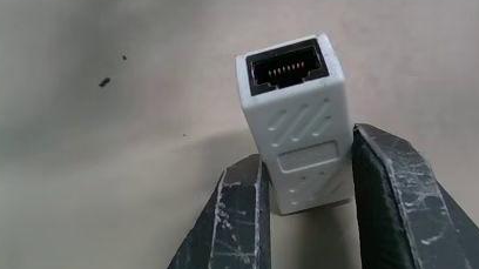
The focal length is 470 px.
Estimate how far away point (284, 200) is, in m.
0.099
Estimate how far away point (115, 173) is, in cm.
11.8
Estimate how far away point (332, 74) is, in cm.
8.5
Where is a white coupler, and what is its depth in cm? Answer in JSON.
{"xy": [291, 128], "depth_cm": 9.0}
